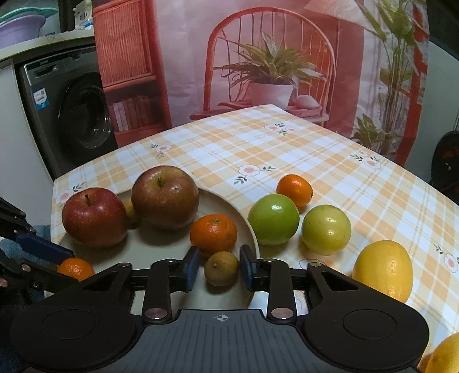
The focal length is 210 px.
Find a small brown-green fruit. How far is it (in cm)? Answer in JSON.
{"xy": [221, 268], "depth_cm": 14.9}
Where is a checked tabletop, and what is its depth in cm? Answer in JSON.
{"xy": [301, 149], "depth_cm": 34.7}
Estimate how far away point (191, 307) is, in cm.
14.8
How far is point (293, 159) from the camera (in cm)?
32.0
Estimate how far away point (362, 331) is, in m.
0.041
